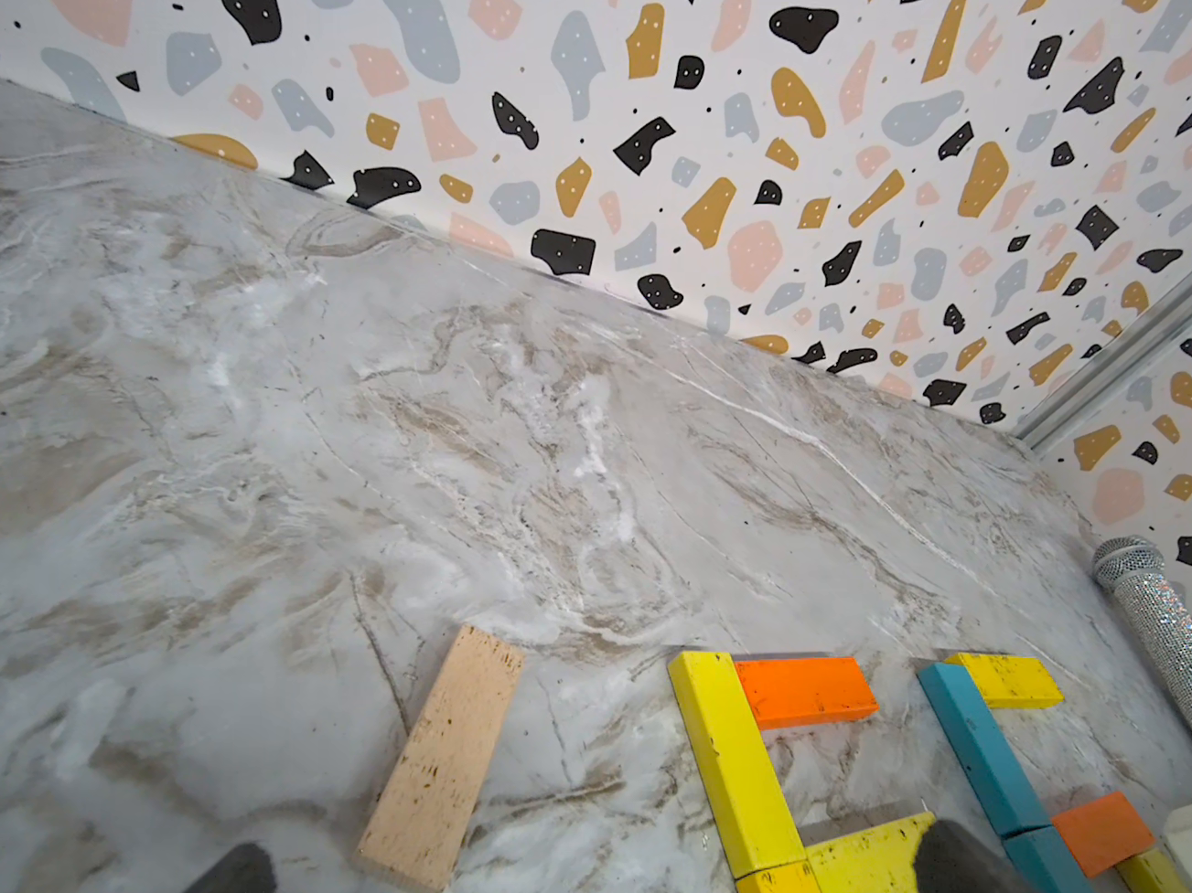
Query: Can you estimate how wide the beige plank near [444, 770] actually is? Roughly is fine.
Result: Maybe 3cm.
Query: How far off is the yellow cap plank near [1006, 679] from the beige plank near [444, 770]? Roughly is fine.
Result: 37cm or so.
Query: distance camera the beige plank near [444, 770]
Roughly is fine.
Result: Around 21cm.
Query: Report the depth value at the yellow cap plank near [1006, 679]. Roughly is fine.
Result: It's 39cm away.
